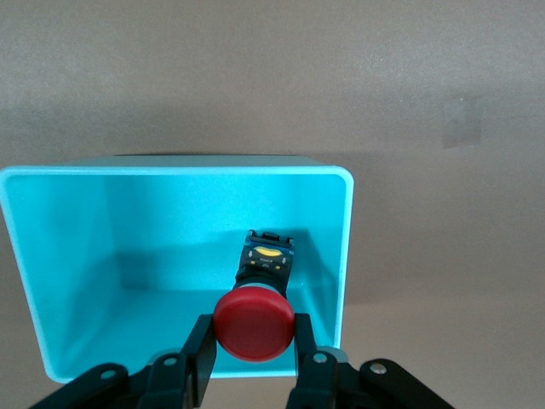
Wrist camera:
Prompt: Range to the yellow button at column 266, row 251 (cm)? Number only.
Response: 18.3

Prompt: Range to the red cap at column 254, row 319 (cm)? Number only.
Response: 14.7

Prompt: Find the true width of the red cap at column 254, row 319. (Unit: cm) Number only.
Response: 3.6

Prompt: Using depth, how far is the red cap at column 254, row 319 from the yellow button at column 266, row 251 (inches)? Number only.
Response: 1.8

